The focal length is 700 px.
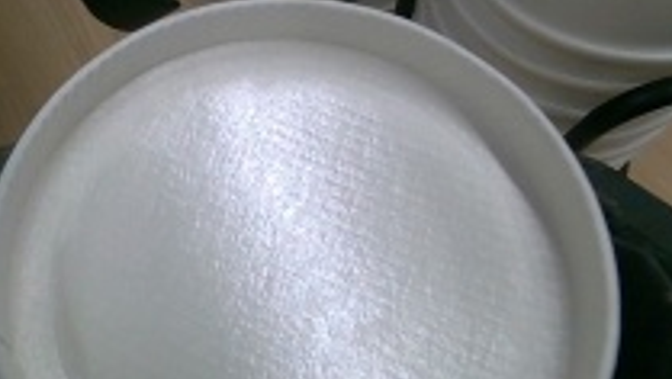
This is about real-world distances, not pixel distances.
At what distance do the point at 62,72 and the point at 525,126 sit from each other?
26.7 cm

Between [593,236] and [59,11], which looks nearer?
[593,236]

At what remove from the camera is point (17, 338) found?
2.73 inches

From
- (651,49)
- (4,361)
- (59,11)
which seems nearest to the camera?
(4,361)

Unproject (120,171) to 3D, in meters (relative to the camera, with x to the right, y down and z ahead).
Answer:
(-0.026, -0.002, 0.080)

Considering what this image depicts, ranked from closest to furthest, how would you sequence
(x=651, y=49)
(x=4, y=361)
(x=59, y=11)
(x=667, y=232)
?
(x=4, y=361) → (x=667, y=232) → (x=651, y=49) → (x=59, y=11)

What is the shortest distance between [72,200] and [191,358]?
23 mm

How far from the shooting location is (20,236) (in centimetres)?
7.4

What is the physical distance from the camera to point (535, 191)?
0.289 ft

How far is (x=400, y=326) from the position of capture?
78 mm

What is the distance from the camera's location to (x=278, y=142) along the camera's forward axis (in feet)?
0.279

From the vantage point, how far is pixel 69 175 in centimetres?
7.9

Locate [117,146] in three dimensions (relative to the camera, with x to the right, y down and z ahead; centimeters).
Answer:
(-2.6, -0.5, 8.2)

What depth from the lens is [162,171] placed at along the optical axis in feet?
0.266

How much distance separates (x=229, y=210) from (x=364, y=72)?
26 mm

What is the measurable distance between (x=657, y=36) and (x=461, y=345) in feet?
0.403

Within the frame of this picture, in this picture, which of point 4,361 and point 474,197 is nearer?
point 4,361

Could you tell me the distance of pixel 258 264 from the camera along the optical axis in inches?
3.08

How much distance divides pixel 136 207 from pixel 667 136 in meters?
0.290

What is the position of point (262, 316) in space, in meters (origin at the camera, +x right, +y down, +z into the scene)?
(-0.008, 0.014, 0.076)

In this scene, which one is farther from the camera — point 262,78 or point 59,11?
point 59,11

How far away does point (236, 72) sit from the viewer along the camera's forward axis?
0.088m
